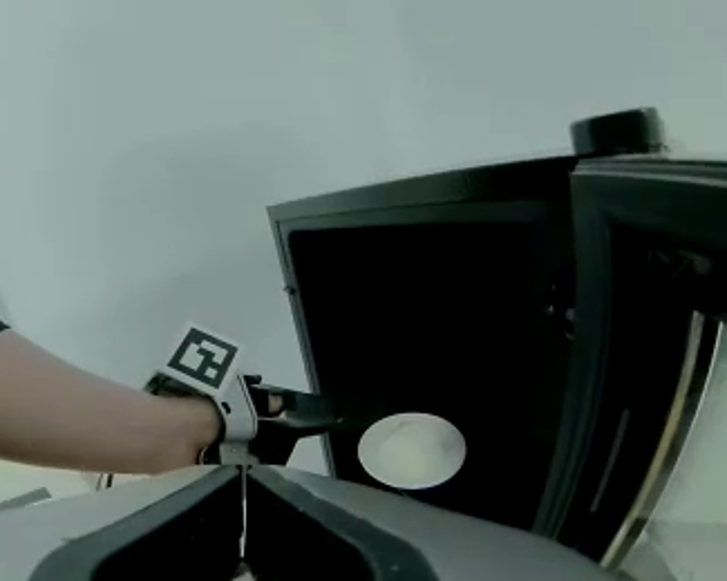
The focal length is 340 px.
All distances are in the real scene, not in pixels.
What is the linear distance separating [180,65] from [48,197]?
0.39 meters

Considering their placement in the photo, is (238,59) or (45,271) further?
(238,59)

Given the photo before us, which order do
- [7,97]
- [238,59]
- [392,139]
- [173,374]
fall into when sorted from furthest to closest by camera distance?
[392,139]
[238,59]
[7,97]
[173,374]

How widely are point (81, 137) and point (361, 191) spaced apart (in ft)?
1.93

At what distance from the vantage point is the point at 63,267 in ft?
1.54

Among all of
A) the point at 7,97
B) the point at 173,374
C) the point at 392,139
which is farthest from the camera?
the point at 392,139

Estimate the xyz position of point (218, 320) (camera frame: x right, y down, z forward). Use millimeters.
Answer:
(-313, 66, 688)

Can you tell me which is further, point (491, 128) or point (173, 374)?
point (491, 128)

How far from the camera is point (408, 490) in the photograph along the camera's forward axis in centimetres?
42.2

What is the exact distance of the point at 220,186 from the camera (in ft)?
2.14

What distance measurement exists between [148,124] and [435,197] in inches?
24.33

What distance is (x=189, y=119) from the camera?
0.59 metres

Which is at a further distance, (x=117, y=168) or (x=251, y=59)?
(x=251, y=59)

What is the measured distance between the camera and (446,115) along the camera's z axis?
683 mm

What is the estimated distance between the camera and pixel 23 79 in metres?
0.36

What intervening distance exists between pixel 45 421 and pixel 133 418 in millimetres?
68

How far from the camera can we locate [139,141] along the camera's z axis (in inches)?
21.06

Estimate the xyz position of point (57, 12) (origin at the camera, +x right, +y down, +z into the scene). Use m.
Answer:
(-0.545, -0.589, 0.378)

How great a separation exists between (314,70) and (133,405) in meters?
0.84

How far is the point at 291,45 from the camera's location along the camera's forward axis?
0.71m

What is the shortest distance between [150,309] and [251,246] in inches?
10.27

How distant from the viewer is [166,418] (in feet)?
0.74

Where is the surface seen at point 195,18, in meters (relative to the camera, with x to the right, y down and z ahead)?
(-0.313, -0.605, 0.562)
